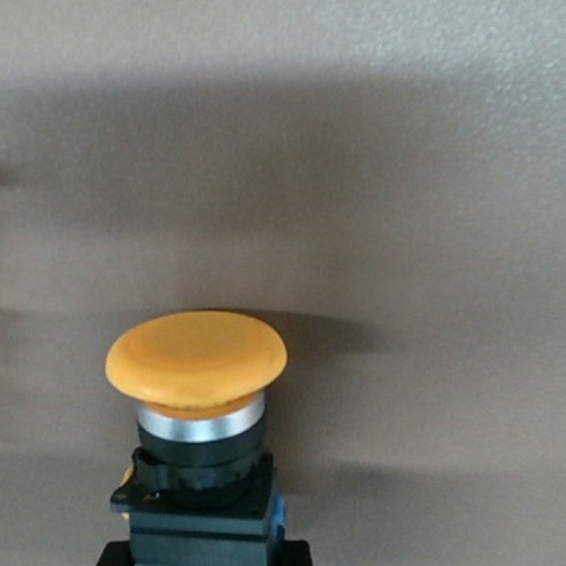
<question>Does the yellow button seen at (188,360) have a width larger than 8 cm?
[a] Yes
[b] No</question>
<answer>[b] No</answer>
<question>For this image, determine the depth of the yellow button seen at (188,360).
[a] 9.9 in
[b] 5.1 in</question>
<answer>[b] 5.1 in</answer>
